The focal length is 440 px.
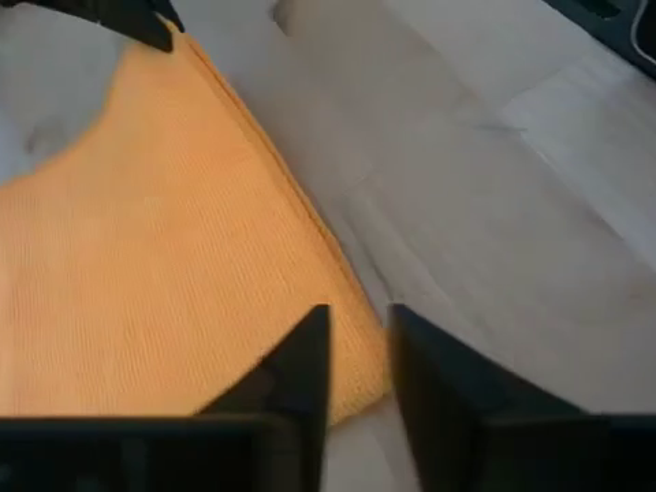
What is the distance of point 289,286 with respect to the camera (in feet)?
0.53

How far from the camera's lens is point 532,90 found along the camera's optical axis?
161 mm

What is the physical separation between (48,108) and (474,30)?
0.853 ft

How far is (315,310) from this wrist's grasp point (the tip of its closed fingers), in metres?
0.01

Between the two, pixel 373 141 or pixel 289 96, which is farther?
pixel 289 96

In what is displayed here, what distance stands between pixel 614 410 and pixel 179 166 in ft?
0.60

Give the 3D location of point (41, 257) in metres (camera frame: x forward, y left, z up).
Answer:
(0.216, 0.143, -0.006)

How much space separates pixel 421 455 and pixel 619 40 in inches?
6.17

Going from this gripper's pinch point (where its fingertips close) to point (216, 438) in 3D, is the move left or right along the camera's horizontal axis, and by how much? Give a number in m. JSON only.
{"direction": "left", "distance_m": 0.017}

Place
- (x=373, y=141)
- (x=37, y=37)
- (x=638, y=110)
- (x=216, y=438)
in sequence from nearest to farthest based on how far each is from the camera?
(x=216, y=438)
(x=638, y=110)
(x=373, y=141)
(x=37, y=37)

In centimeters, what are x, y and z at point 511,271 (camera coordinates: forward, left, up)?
(13.8, -5.7, -0.8)

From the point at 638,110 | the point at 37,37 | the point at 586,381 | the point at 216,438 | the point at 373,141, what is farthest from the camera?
the point at 37,37

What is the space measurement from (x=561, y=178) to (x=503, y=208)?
2.0 centimetres

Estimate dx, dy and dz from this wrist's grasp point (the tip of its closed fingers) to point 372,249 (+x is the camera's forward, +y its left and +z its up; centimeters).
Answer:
(4.9, -0.7, 1.9)

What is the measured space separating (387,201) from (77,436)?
140mm

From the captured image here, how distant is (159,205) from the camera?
199 millimetres

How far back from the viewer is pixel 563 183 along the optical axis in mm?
143

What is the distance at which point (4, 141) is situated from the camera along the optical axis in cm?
28.5

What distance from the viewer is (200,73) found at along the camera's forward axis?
0.662 feet

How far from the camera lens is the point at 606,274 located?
0.420 ft

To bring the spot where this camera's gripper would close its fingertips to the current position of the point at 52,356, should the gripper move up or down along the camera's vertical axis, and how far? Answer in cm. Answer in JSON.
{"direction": "down", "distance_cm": 2.8}

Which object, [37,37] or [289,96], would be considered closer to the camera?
[289,96]

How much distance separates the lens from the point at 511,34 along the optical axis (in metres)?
0.17

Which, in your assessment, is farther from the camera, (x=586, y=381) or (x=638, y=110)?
(x=638, y=110)

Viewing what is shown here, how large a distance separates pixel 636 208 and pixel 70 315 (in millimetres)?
220

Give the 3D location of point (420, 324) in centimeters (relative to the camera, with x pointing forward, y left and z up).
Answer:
(9.3, -1.9, -1.7)

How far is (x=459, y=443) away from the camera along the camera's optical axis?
2.52 inches
